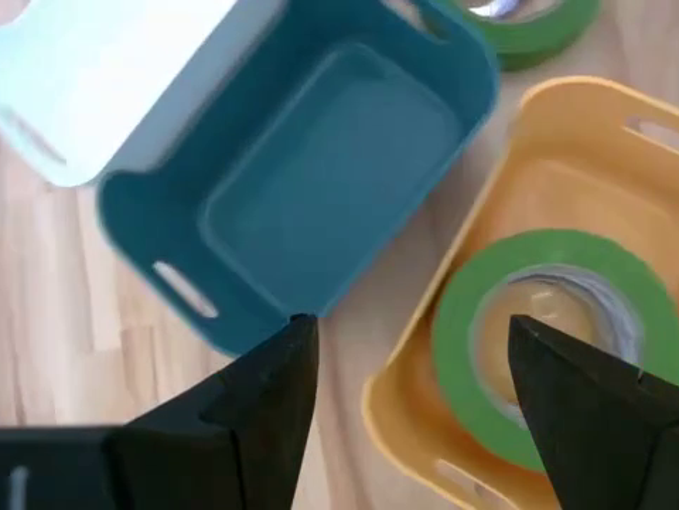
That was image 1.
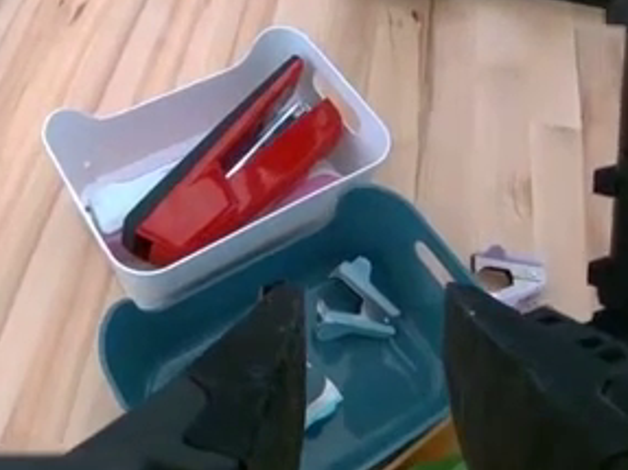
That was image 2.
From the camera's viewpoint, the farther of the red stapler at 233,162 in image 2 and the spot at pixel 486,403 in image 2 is the red stapler at 233,162 in image 2.
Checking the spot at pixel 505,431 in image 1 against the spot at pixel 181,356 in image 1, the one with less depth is the spot at pixel 505,431 in image 1.
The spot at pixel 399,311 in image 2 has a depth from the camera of 47.3 centimeters.
